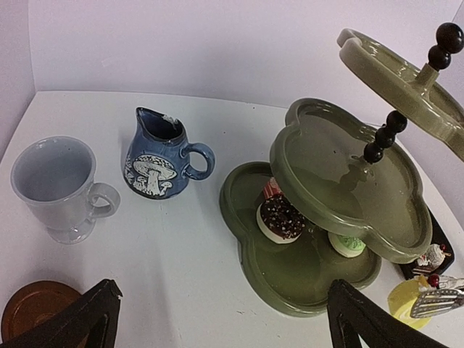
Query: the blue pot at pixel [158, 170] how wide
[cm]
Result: about 10.7 centimetres
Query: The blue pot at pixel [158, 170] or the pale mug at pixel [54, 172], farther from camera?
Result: the blue pot
